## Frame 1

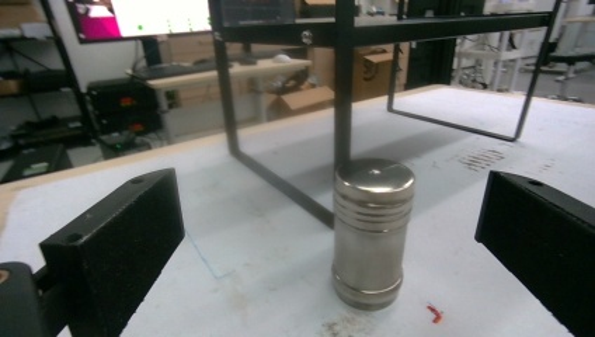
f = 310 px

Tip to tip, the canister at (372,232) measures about 0.085 meters.
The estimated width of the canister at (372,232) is 0.036 meters.
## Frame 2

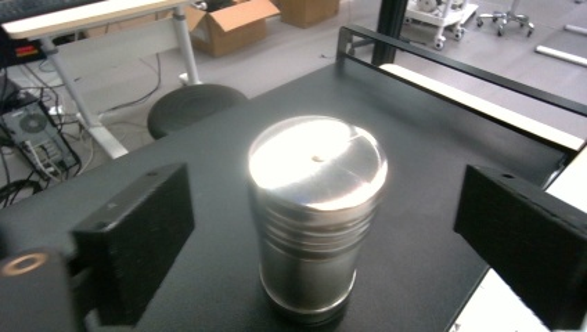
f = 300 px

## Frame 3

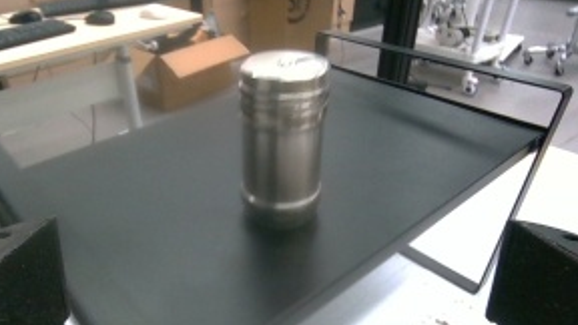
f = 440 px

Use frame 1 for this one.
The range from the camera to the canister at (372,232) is 0.151 meters.
